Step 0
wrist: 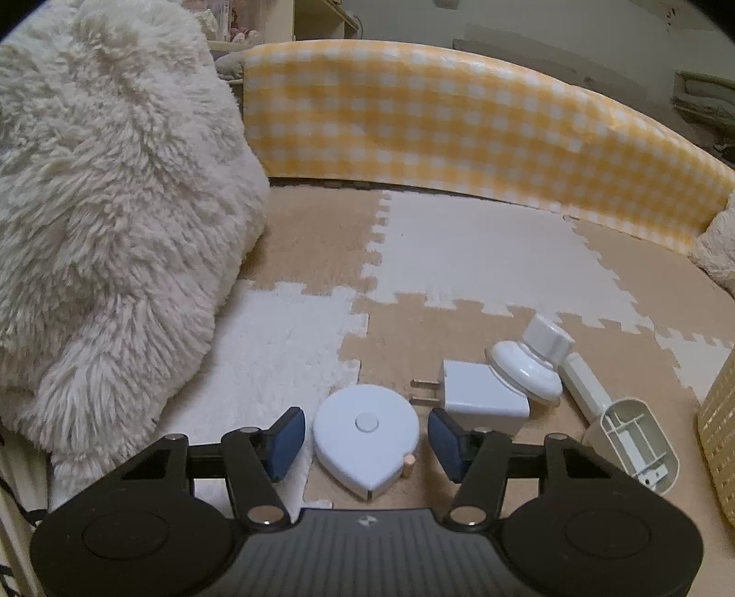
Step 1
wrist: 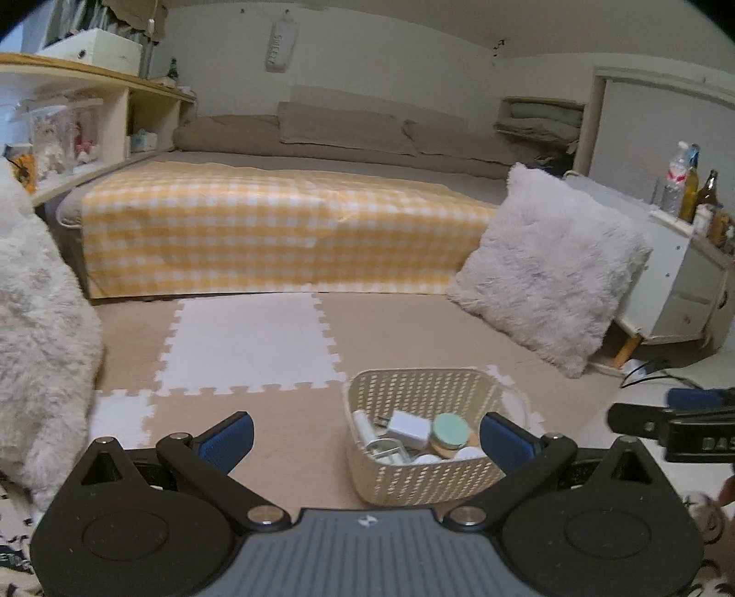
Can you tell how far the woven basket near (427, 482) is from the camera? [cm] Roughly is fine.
30 cm.
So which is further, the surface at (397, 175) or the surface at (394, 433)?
The surface at (397, 175).
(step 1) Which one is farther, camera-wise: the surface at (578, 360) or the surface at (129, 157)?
The surface at (129, 157).
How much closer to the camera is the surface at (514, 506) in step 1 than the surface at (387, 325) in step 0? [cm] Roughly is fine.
18 cm.
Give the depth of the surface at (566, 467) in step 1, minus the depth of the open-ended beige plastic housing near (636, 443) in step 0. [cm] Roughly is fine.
-6 cm.
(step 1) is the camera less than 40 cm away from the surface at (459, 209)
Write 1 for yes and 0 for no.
0
